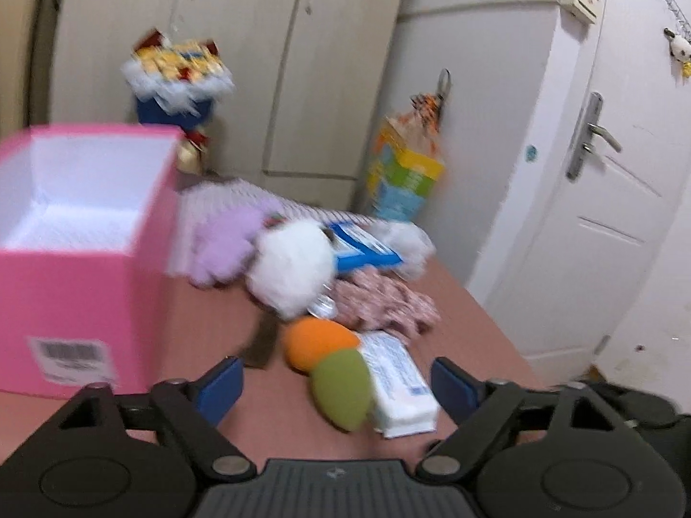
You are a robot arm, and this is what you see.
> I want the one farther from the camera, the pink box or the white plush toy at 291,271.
The pink box
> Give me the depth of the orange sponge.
~24.5 centimeters
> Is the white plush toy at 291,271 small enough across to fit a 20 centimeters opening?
Yes
